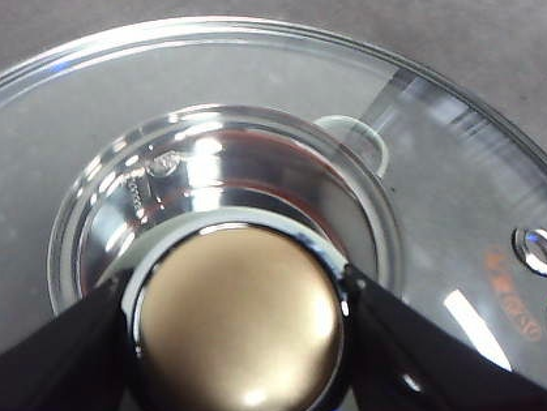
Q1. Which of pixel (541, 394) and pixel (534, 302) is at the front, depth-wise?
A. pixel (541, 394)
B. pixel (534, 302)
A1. A.

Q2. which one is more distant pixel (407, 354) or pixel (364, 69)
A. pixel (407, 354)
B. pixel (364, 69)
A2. B.

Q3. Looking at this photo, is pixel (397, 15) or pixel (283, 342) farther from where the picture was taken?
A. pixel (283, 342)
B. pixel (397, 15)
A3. B.

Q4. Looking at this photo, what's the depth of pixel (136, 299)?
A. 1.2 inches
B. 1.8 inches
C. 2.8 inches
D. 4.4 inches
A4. D.

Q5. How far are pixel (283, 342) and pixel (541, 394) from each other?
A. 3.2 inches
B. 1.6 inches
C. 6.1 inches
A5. B.

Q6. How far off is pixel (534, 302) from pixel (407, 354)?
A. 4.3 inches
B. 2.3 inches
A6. A.

